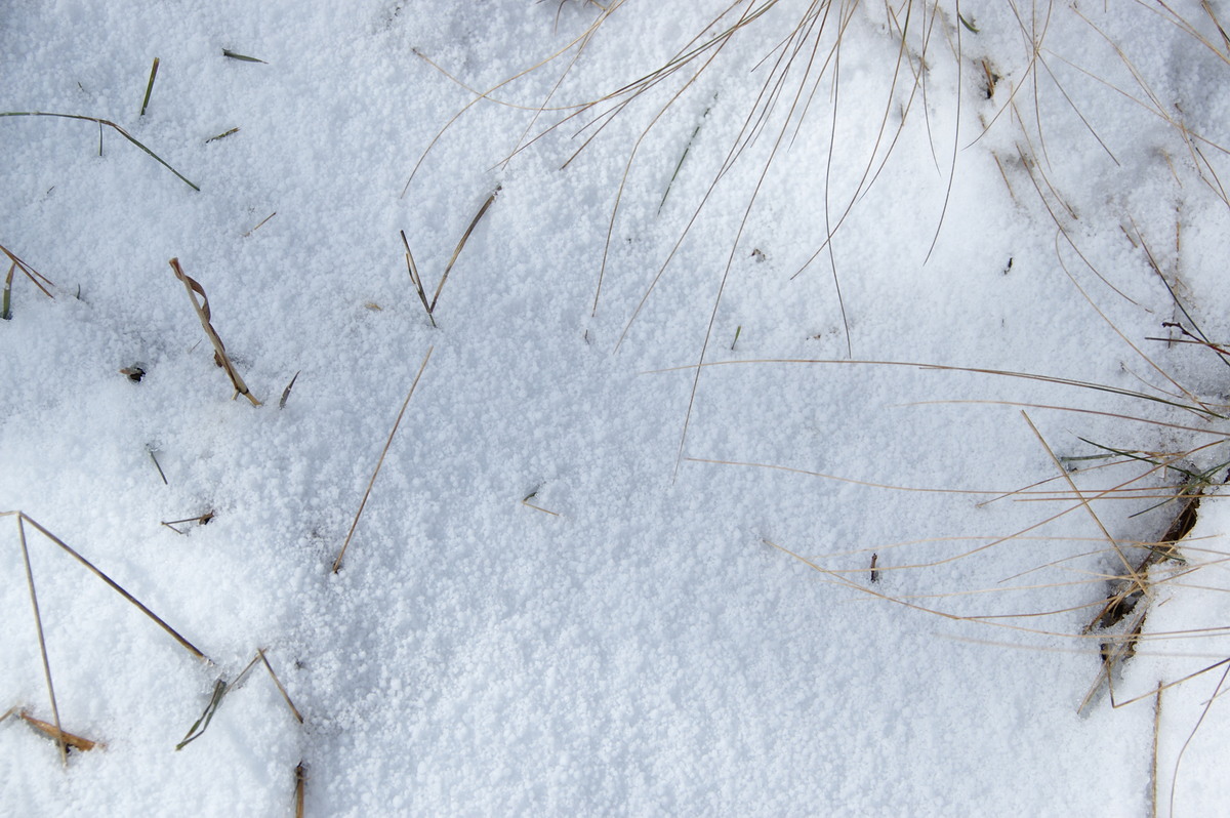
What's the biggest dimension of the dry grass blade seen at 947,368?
about 260 millimeters

